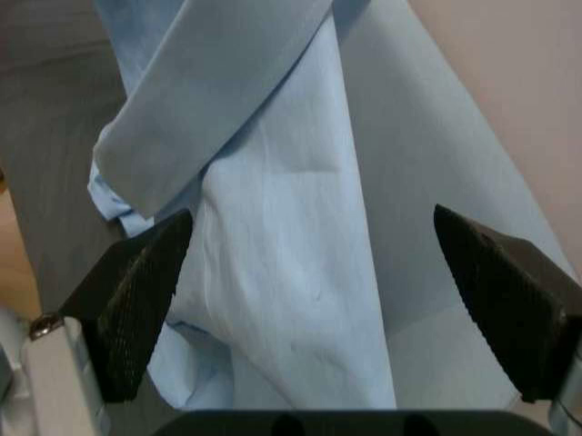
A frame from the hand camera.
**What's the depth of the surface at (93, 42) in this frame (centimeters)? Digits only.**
59.0

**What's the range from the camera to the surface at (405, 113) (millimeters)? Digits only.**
628

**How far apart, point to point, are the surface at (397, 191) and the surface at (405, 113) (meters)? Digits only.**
0.132

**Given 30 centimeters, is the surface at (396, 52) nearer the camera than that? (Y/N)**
N.

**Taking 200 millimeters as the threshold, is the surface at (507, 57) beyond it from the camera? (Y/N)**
Y.

